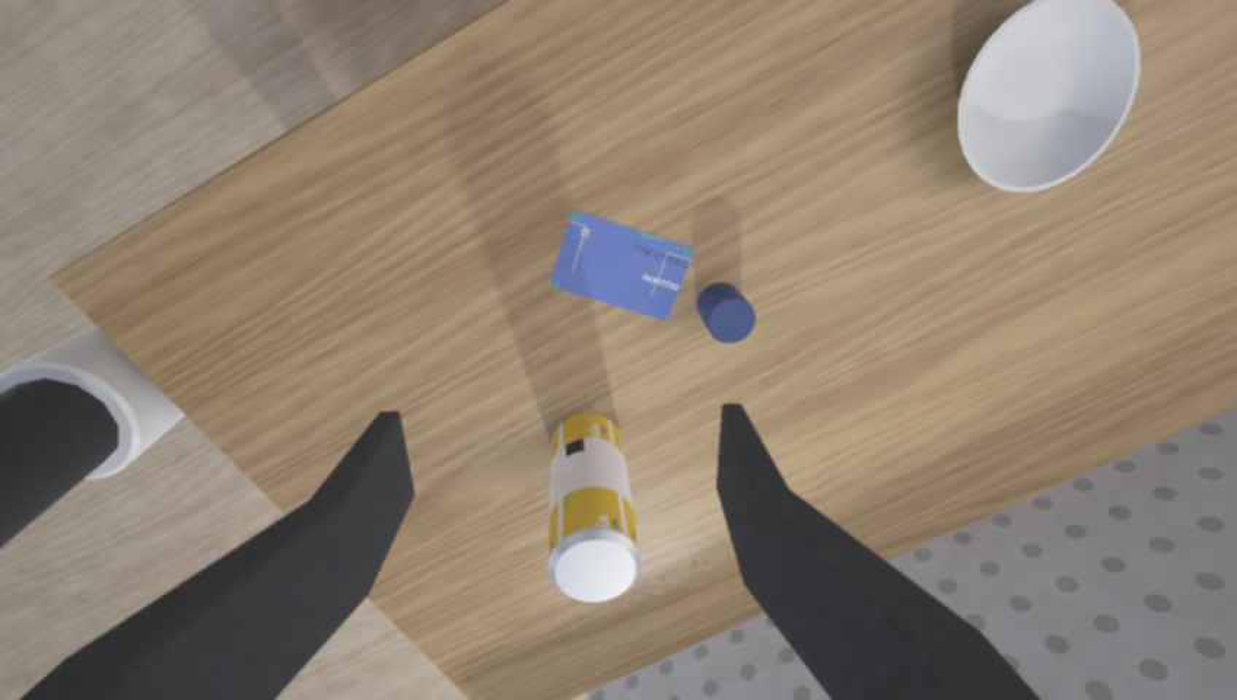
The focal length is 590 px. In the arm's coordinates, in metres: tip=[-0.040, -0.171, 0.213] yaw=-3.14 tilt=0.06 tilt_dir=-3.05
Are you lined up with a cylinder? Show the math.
Cylinder: at (725, 312)
Going straight down, the gripper lands at: (562, 210)
Gap right in the picture ≈ 0.101 m
Gap up in the picture ≈ -0.061 m
Picture right, in the arm's axes = (cos(yaw), sin(yaw)) = (cos(-3.14), sin(-3.14)) = (-1.000, -0.002)
Picture up, in the arm's axes = (-sin(yaw), cos(yaw)) = (0.002, -1.000)
Move = gap right · picture right + gap up · picture up = 0.101 · (-1.000, -0.002) + (-0.061) · (0.002, -1.000) = (-0.101, 0.061) m
Goal = tip + move = (-0.040, -0.171) + (-0.101, 0.061) = (-0.141, -0.110) m
Distance to move = √((-0.101)² + 0.061²) = 0.118 m
Lined up (within 0.02 m)? 0.118 ≥ 0.02, so no
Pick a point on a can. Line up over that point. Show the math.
Can: at (591, 512)
Going straight down, the gripper lands at: (562, 210)
Gap right in the picture ≈ 0.009 m
Gap up in the picture ≈ -0.148 m
Picture right, in the arm's axes = (cos(yaw), sin(yaw)) = (cos(-3.14), sin(-3.14)) = (-1.000, -0.002)
Picture up, in the arm's axes = (-sin(yaw), cos(yaw)) = (0.002, -1.000)
Move = gap right · picture right + gap up · picture up = 0.009 · (-1.000, -0.002) + (-0.148) · (0.002, -1.000) = (-0.009, 0.148) m
Goal = tip + move = (-0.040, -0.171) + (-0.009, 0.148) = (-0.049, -0.023) m
Distance to move = √((-0.009)² + 0.148²) = 0.148 m
Already lined up (within 0.02 m)? 0.148 ≥ 0.02, so no
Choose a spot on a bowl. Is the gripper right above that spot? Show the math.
Bowl: at (1048, 92)
Going straight down, the gripper lands at: (562, 210)
Gap right in the picture ≈ 0.307 m
Gap up in the picture ≈ 0.067 m
Picture right, in the arm's axes = (cos(yaw), sin(yaw)) = (cos(-3.14), sin(-3.14)) = (-1.000, -0.002)
Picture up, in the arm's axes = (-sin(yaw), cos(yaw)) = (0.002, -1.000)
Move = gap right · picture right + gap up · picture up = 0.307 · (-1.000, -0.002) + 0.067 · (0.002, -1.000) = (-0.307, -0.068) m
Goal = tip + move = (-0.040, -0.171) + (-0.307, -0.068) = (-0.347, -0.239) m
Distance to move = √((-0.307)² + (-0.068)²) = 0.314 m
Lined up (within 0.02 m)? 0.314 ≥ 0.02, so no
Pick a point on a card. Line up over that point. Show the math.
Card: at (620, 266)
Going straight down, the gripper lands at: (562, 210)
Gap right in the picture ≈ 0.037 m
Gap up in the picture ≈ -0.038 m
Picture right, in the arm's axes = (cos(yaw), sin(yaw)) = (cos(-3.14), sin(-3.14)) = (-1.000, -0.002)
Picture up, in the arm's axes = (-sin(yaw), cos(yaw)) = (0.002, -1.000)
Move = gap right · picture right + gap up · picture up = 0.037 · (-1.000, -0.002) + (-0.038) · (0.002, -1.000) = (-0.037, 0.038) m
Goal = tip + move = (-0.040, -0.171) + (-0.037, 0.038) = (-0.077, -0.133) m
Distance to move = √((-0.037)² + 0.038²) = 0.053 m
Already lined up (within 0.02 m)? 0.053 ≥ 0.02, so no
